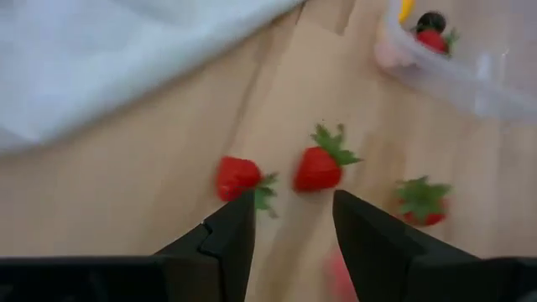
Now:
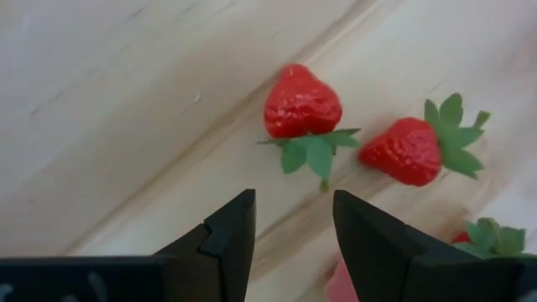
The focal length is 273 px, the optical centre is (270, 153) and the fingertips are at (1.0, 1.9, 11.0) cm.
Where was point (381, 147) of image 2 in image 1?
[303, 173]
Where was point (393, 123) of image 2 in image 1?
[301, 154]
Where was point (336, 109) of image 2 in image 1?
[256, 170]
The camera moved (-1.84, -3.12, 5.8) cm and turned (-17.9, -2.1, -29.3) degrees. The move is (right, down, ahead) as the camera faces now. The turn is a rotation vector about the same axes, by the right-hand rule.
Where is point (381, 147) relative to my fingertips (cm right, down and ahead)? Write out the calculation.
In image 1: (303, 173)
Lens distortion: small
With the camera's turn undone = (303, 173) rotated by (17.9, 2.1, 29.3) degrees = (321, 107)
Shift in x = 321 - 381 = -60 px
Pixels from centre = 321 - 270 = 51 px
Depth = (focal length × move right - pixels from centre × move ahead) / shift = (273 × (-1.84) - 51 × 5.8) / (-60) = (-502.32 - 295.8) / (-60) = -798.12 / (-60) = 13.3 cm
Right of the camera = (x - centre x) × depth / focal length = (381 - 270) × 13.3 / 273 = 5.4 cm
Down from the camera = (y - centre y) × depth / focal length = (147 - 153) × 13.3 / 273 = -0.3 cm
From the fingertips = (right, down, depth) - fingertips = (5.4, -0.3, 13.3) - (1.0, 1.9, 11.0) = (4.4, -2.2, 2.3) cm
If I closed now, would that point be between the fingertips? no
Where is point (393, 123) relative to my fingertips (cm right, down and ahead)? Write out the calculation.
In image 1: (301, 154)
Lens distortion: small
With the camera's turn undone = (301, 154) rotated by (17.9, 2.1, 29.3) degrees = (330, 88)
Shift in x = 330 - 393 = -63 px
Pixels from centre = 330 - 270 = 60 px
Depth = (focal length × move right - pixels from centre × move ahead) / shift = (273 × (-1.84) - 60 × 5.8) / (-63) = (-502.32 - 348) / (-63) = -850.32 / (-63) = 13.5 cm
Right of the camera = (x - centre x) × depth / focal length = (393 - 270) × 13.5 / 273 = 6.1 cm
Down from the camera = (y - centre y) × depth / focal length = (123 - 153) × 13.5 / 273 = -1.5 cm
From the fingertips = (right, down, depth) - fingertips = (6.1, -1.5, 13.5) - (1.0, 1.9, 11.0) = (5.1, -3.4, 2.5) cm
If I closed now, would that point be between the fingertips? no
